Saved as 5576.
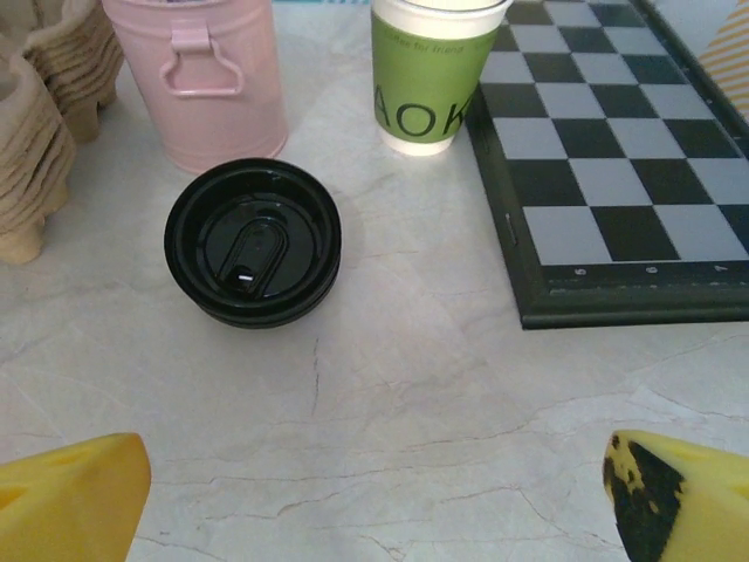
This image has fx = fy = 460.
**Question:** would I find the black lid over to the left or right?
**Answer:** left

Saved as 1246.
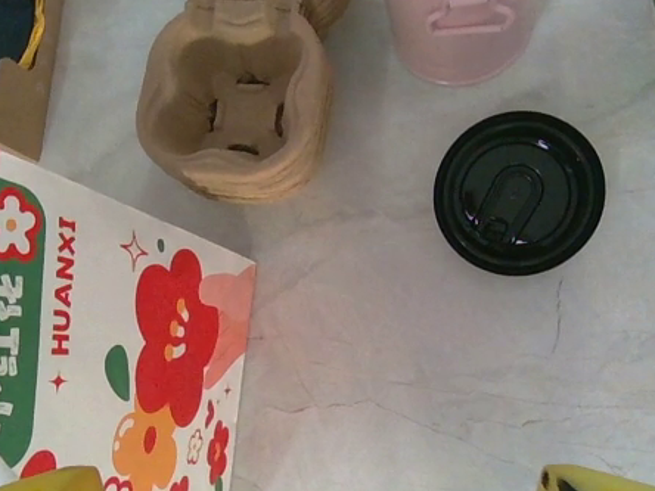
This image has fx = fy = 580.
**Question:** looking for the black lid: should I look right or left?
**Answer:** right

